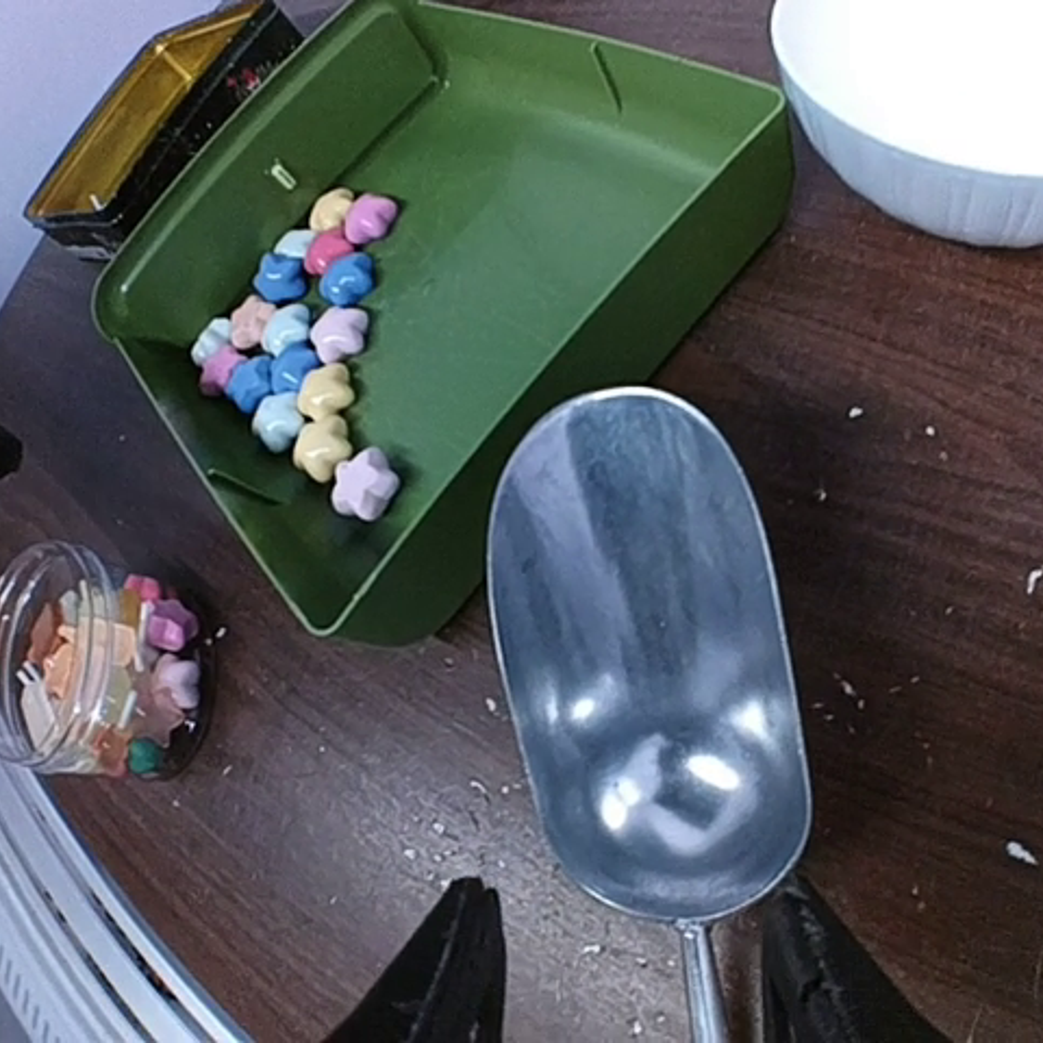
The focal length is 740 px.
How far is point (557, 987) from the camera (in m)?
0.17
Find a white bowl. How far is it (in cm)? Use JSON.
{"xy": [994, 120], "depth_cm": 14.0}
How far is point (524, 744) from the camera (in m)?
0.15
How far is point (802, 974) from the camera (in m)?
0.07
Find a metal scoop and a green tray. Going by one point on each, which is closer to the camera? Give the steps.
Metal scoop: at (637, 624), depth: about 14.7 cm
Green tray: at (589, 183), depth: about 25.1 cm
Compare the depths: 14.7 < 25.1
Closer to the camera: metal scoop
